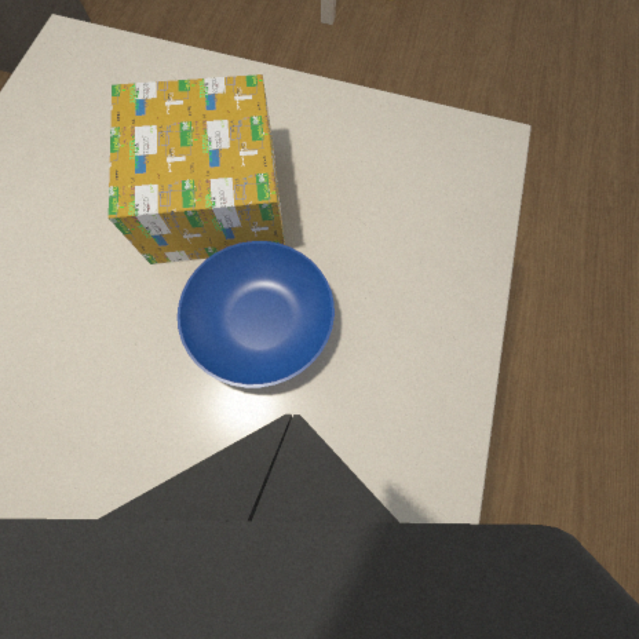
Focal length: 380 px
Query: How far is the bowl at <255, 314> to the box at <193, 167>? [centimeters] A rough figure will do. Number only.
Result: 17
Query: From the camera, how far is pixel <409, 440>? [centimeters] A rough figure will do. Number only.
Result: 40
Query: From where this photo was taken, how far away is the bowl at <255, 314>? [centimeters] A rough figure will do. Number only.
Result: 45
